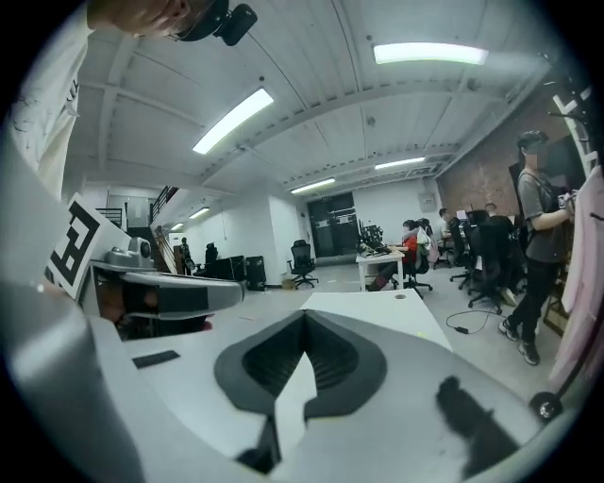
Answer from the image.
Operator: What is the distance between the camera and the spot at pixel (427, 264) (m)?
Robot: 1.71m.
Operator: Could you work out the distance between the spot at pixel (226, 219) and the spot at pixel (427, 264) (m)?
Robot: 5.02m.
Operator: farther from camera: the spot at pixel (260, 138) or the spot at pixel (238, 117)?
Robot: The spot at pixel (260, 138).
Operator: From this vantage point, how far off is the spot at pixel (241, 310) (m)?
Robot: 2.50m.
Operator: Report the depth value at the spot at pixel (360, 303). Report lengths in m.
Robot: 0.66m.
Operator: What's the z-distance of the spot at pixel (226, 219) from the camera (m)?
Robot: 4.12m.
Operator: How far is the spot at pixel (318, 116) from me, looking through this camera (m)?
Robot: 1.49m.
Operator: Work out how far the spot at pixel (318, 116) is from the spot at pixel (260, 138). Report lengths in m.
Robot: 0.96m.
